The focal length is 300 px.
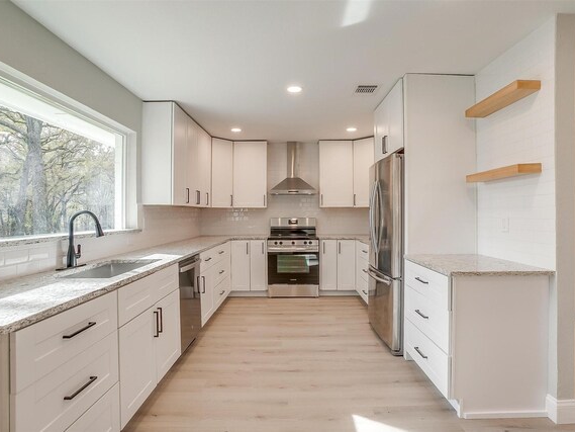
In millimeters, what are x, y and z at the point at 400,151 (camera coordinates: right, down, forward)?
(995, -567, 2637)

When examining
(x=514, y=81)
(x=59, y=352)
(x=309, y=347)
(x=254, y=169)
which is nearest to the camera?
(x=59, y=352)

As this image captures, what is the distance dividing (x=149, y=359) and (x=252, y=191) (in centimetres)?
310

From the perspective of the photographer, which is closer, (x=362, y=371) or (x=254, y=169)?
(x=362, y=371)

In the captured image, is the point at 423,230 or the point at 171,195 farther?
the point at 171,195

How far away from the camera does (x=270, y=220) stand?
16.5 feet

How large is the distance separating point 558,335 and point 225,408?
2.08m

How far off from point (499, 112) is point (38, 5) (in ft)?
9.94

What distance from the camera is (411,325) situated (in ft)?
7.98

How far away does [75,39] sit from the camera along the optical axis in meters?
2.04

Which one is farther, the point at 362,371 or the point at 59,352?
the point at 362,371

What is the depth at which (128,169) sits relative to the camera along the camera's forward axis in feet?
10.0

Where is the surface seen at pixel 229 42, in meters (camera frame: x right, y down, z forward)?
(-0.38, -1.15, 2.04)

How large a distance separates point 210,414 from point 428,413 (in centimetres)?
137

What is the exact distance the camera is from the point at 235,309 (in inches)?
158

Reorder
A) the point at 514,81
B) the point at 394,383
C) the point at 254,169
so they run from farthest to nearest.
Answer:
the point at 254,169
the point at 394,383
the point at 514,81

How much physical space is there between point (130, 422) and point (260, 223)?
11.3ft

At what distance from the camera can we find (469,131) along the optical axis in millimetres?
2523

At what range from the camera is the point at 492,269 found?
1.83 m

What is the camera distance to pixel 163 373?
7.11 feet

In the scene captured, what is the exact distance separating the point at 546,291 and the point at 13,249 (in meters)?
3.12

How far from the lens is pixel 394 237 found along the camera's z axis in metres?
2.62

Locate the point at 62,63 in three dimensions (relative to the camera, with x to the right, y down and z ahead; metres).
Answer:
(-1.49, -1.01, 2.06)
